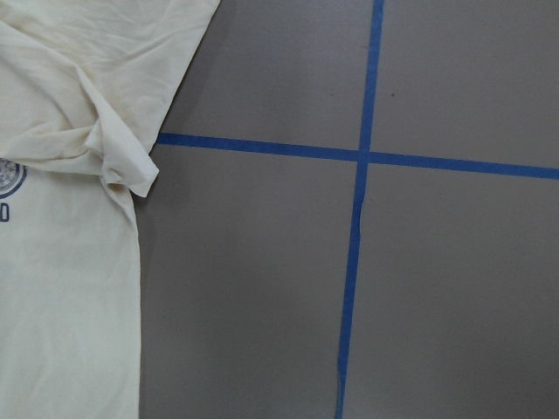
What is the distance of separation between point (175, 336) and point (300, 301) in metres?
0.118

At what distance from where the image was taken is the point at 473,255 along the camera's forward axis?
1.227ft

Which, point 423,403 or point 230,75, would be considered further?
point 423,403

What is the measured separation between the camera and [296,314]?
1.214 feet

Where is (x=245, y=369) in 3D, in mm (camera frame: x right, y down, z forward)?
(-32, 149, 371)

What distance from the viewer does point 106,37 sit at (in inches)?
13.28

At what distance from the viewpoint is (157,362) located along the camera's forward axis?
36.7 centimetres

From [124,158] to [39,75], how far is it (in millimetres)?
105

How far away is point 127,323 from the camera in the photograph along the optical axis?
0.361 m

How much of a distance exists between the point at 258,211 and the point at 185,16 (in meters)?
0.175

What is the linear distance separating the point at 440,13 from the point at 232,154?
22.3cm

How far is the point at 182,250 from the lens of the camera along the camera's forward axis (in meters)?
0.361

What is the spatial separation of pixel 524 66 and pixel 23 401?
543 millimetres

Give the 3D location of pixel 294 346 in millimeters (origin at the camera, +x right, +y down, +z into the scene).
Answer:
(13, 128, 372)

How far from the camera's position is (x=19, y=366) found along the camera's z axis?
35.8 centimetres

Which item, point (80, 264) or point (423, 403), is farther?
point (423, 403)

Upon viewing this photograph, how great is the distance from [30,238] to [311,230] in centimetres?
24.7

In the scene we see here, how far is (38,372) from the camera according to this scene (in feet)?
1.179

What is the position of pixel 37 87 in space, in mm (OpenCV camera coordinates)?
(-202, -100, 335)

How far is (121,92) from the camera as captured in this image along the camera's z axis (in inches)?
13.25
